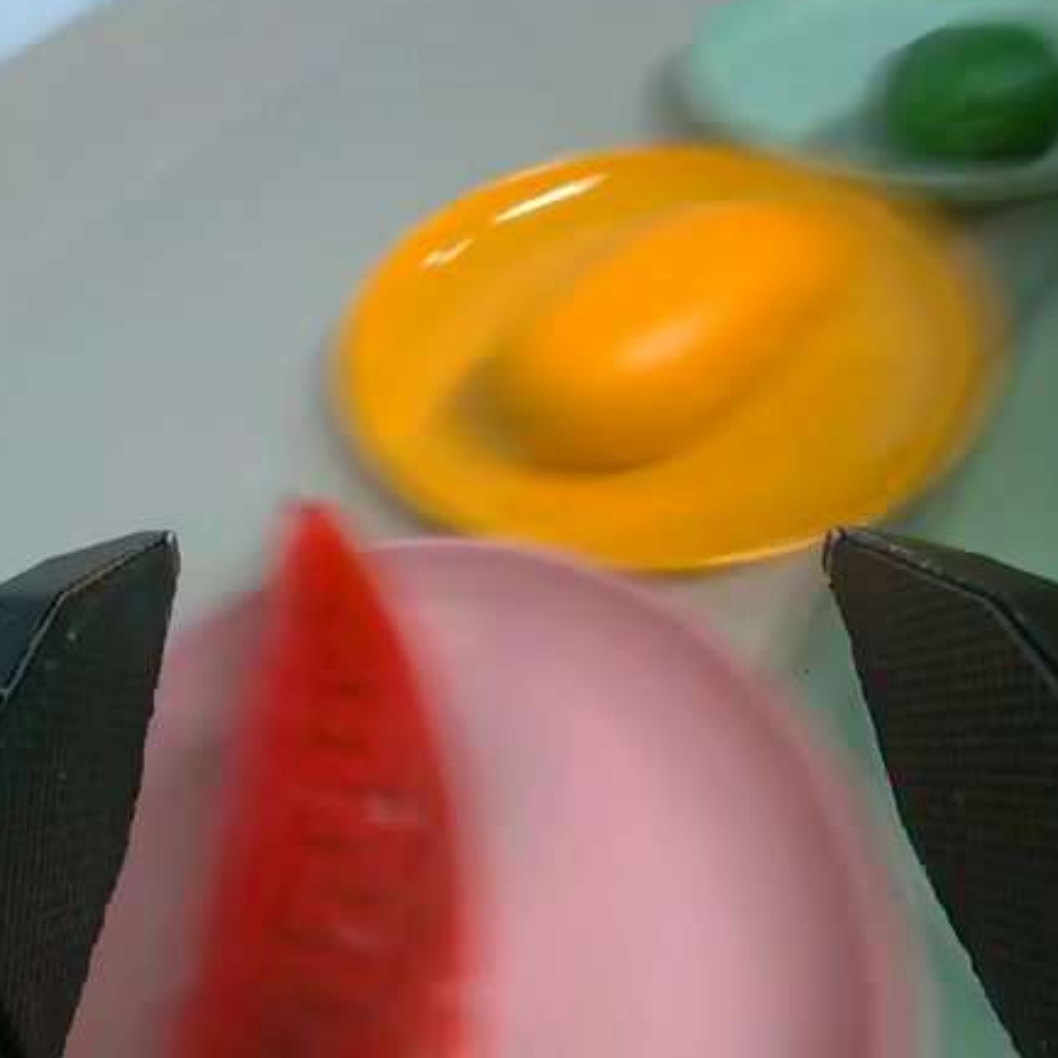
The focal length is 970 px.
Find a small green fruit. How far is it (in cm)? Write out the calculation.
Location: (973, 89)
Edges: (981, 23), (981, 162)
Size in the image = 162 - 23 = 139 px
True size ≈ 5.0 cm
Depth = focal length · true size / size in the image = 970 · 5.0 / 139 = 34.9 cm
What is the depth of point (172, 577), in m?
0.103
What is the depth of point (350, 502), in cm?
30.8
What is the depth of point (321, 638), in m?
0.218
